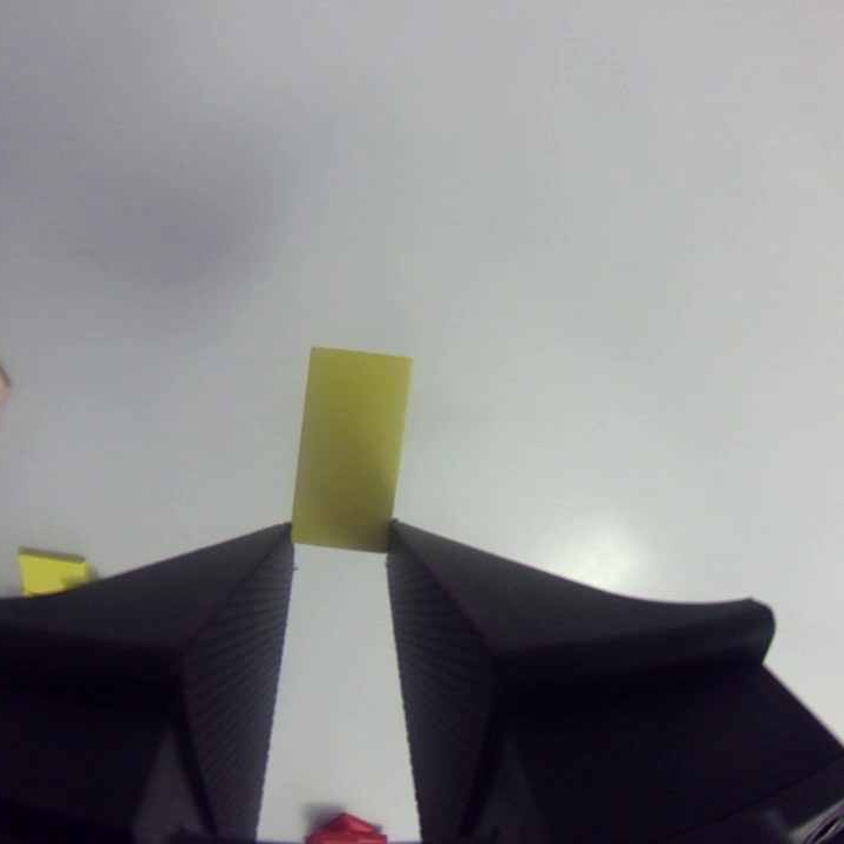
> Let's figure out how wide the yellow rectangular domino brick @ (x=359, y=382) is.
0.9 in
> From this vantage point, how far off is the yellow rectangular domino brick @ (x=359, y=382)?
4.9 in
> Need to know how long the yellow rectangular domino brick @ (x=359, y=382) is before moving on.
1.8 in
